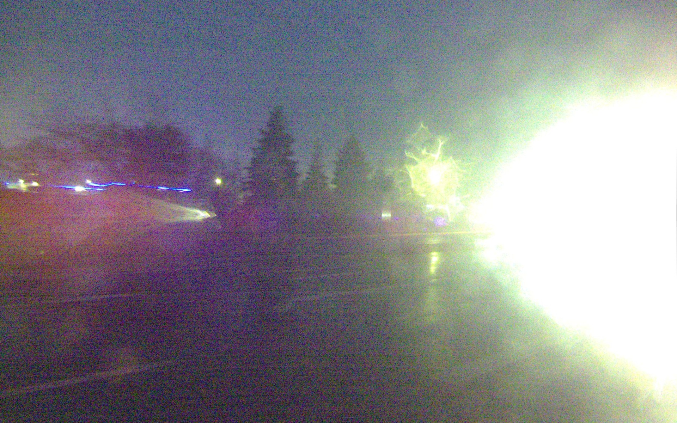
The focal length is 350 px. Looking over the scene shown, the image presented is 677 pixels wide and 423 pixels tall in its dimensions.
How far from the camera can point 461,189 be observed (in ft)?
177

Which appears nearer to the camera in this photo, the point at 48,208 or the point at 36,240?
the point at 36,240

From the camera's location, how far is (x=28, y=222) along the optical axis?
57.0ft

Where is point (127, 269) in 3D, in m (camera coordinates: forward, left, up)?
(8.61, 5.30, -1.32)

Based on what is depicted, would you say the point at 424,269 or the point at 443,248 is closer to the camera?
the point at 424,269

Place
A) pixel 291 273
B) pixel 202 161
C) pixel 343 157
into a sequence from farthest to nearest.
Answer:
pixel 343 157 → pixel 202 161 → pixel 291 273

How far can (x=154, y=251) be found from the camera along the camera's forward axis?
834 inches

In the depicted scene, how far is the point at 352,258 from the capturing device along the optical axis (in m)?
10.8

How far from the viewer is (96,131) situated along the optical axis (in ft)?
67.8

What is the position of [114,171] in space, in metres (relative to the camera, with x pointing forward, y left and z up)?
(21.18, 13.86, 2.52)

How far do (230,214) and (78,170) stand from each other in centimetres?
863

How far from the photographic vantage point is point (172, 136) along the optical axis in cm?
2140

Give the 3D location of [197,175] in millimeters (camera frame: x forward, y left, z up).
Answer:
(22370, 9255, 2429)

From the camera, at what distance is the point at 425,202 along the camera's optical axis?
36955mm

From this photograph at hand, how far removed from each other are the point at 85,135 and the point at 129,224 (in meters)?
5.43

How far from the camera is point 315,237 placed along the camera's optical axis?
22.0 metres

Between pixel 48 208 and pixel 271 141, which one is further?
pixel 271 141

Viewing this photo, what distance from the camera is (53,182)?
19.6 meters

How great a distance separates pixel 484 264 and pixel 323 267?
4.64 metres

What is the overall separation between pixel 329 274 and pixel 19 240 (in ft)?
54.6

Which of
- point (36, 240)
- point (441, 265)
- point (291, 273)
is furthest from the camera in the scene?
point (36, 240)

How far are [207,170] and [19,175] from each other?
955cm

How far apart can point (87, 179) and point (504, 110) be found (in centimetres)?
2332
